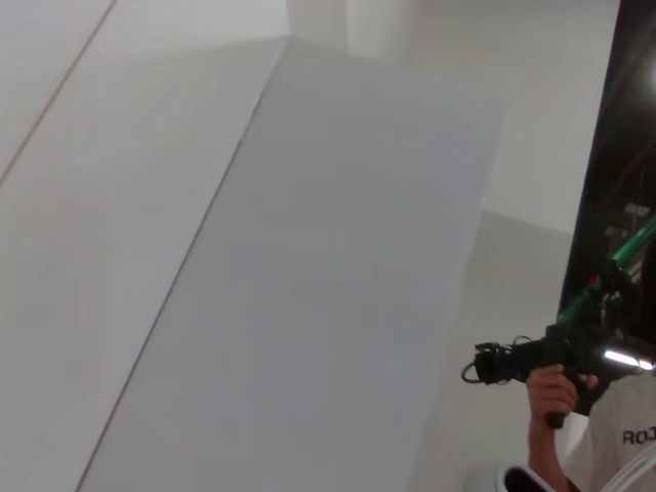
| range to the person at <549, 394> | 107 cm |
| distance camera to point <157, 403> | 82 cm |
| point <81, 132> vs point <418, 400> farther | point <418, 400> |
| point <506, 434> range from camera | 176 cm |
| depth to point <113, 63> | 61 cm |
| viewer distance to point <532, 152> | 215 cm |
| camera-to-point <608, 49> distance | 235 cm |
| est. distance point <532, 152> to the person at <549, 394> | 127 cm |
